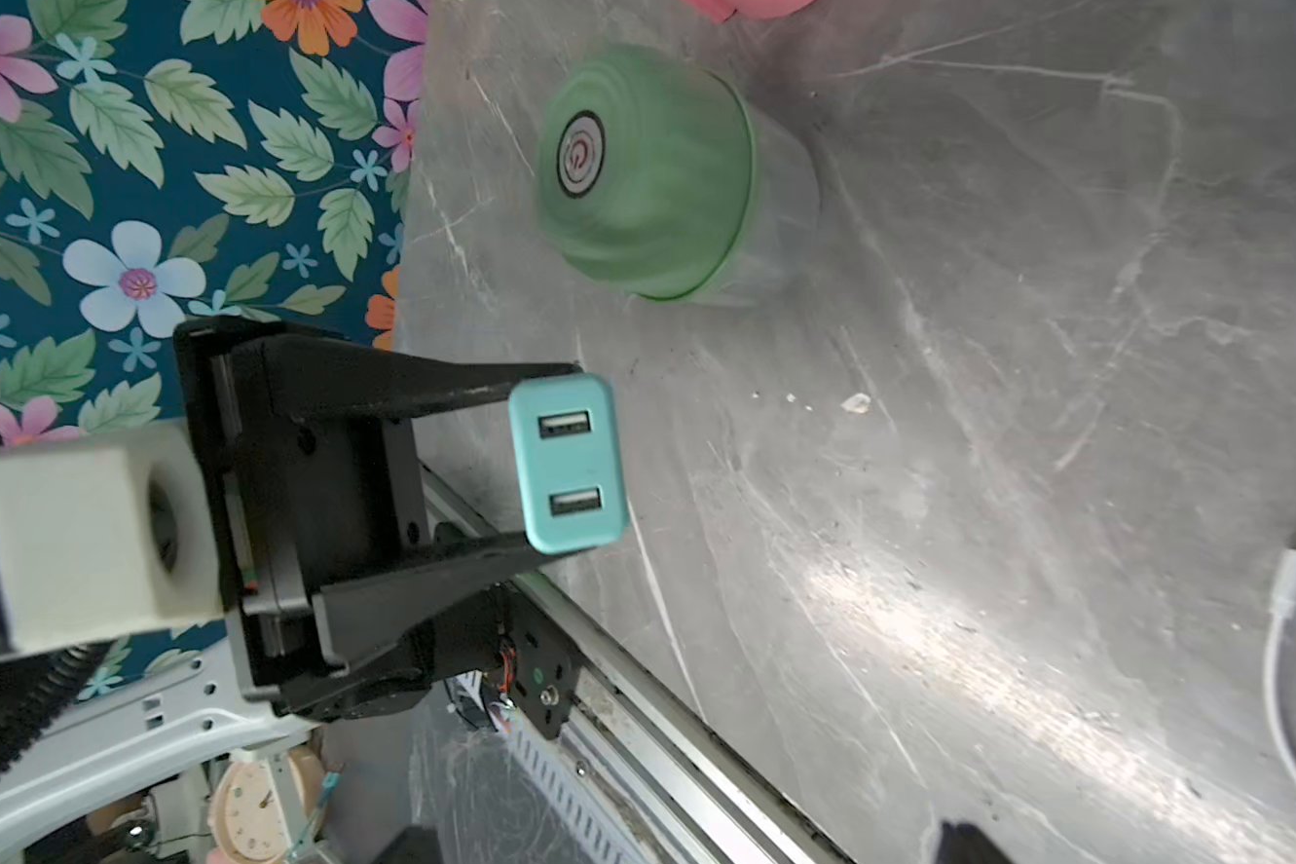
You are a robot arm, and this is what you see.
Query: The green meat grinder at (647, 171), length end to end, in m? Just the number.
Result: 0.126
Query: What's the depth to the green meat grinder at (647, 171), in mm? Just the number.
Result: 238
